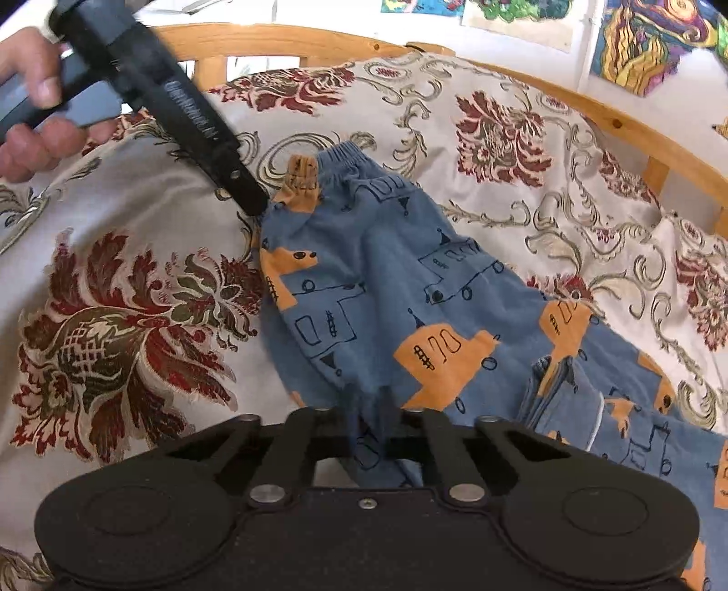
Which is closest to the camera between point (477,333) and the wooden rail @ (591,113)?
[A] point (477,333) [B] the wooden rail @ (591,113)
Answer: A
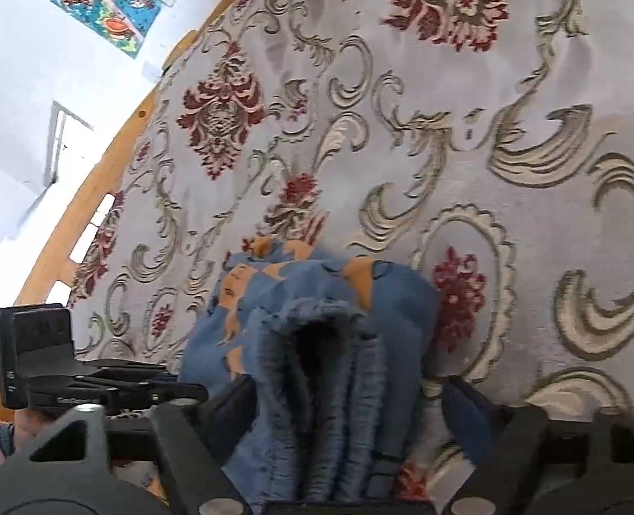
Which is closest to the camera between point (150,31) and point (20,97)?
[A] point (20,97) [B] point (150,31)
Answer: B
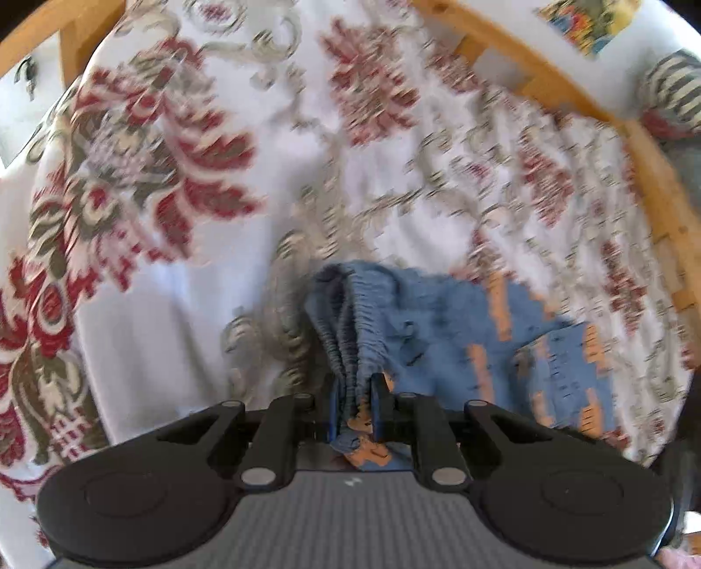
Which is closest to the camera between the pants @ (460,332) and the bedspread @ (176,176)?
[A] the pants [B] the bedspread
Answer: B
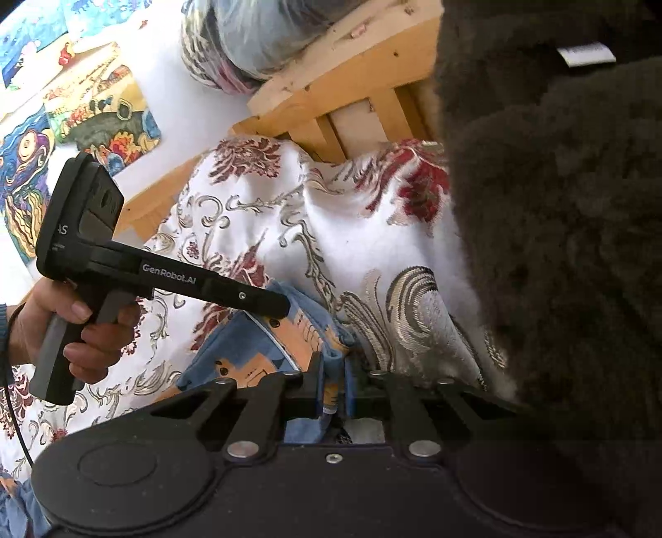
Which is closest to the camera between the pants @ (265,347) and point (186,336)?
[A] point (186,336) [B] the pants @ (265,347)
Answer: B
